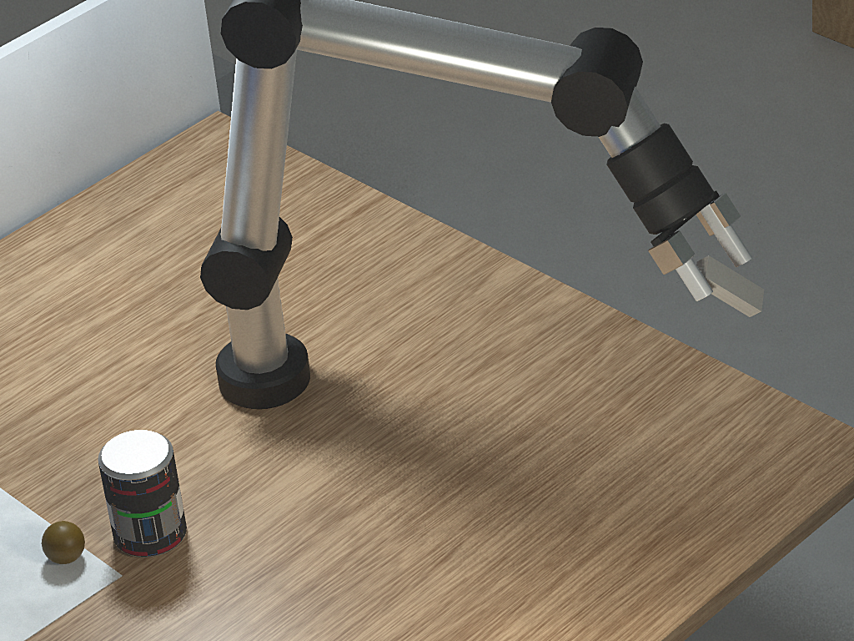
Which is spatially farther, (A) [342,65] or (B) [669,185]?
(A) [342,65]

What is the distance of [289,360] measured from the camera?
2876 millimetres

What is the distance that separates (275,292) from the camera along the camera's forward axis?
111.04 inches

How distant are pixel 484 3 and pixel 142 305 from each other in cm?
194.5

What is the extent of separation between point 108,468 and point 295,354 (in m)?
0.316

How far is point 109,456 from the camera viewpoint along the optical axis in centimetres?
265.6

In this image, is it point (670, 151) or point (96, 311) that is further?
point (96, 311)

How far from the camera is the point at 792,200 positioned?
4.297 meters

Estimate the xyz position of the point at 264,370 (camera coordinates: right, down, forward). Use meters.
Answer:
(-0.171, 0.052, 2.862)

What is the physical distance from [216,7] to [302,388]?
2.148m

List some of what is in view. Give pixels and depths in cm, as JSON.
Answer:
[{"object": "ball", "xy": [62, 542], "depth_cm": 267.1}, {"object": "block", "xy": [731, 286], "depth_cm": 266.3}]

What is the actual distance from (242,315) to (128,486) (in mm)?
265

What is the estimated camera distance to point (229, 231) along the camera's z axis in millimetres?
2758

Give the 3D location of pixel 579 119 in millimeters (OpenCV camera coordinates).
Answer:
(148, -195, 2638)

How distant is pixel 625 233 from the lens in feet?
13.983

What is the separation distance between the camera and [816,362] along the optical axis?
13.022ft

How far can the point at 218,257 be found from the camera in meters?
2.762

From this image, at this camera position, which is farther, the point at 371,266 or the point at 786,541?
the point at 371,266
